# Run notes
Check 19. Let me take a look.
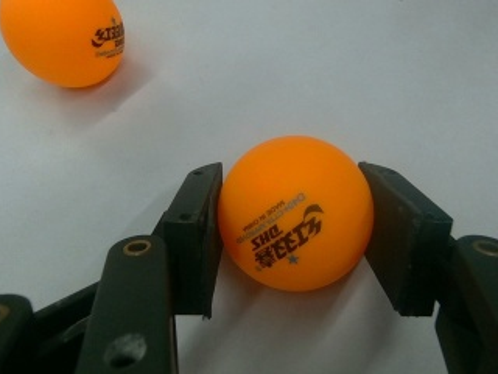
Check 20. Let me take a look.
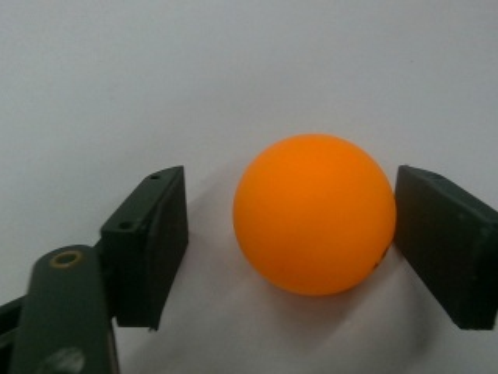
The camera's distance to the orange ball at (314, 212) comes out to 71 mm.
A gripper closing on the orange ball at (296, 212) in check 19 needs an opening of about 33 mm.
